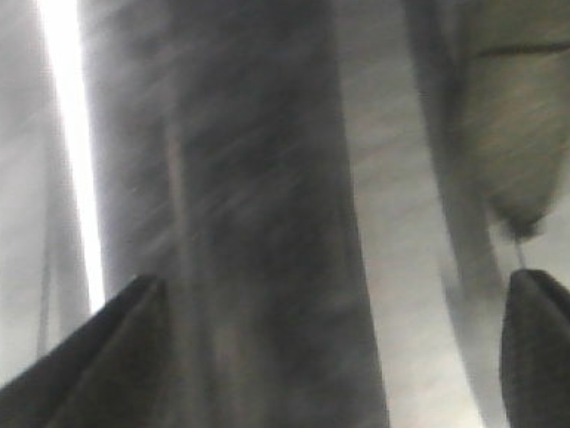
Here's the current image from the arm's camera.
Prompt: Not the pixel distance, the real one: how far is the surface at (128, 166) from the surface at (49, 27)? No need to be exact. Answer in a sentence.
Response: The vector from the surface at (128, 166) to the surface at (49, 27) has a length of 5 cm.

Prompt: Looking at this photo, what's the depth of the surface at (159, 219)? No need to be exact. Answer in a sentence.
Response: The camera sees the surface at (159, 219) at a depth of 24 cm.

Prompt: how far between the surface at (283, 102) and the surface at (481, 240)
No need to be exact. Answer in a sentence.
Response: The direct distance between the surface at (283, 102) and the surface at (481, 240) works out to 8 cm.

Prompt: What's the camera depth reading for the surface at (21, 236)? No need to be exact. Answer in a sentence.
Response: The camera sees the surface at (21, 236) at a depth of 24 cm.

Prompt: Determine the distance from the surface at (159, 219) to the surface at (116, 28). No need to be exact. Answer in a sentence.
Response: The surface at (116, 28) lies at a distance from the surface at (159, 219) of about 6 cm.

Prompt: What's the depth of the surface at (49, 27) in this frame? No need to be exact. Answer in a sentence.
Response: Looking through the camera, the surface at (49, 27) is about 24 cm away.

